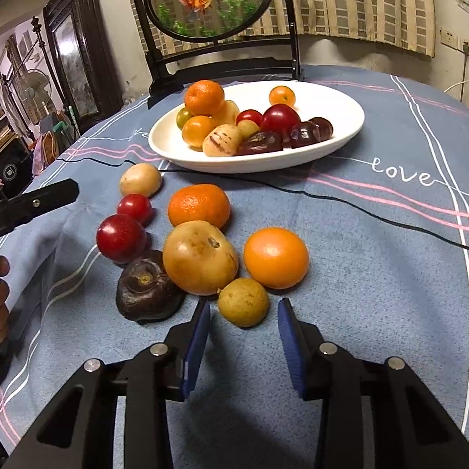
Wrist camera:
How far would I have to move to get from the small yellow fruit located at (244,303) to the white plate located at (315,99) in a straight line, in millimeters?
About 296 millimeters

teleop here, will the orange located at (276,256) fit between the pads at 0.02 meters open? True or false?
False

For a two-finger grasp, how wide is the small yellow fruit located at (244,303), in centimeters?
About 2.5 centimeters

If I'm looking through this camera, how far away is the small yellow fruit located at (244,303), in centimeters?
About 11.3 centimeters

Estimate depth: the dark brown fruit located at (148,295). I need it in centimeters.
About 12.4 centimeters

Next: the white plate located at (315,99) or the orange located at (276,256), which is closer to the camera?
The orange

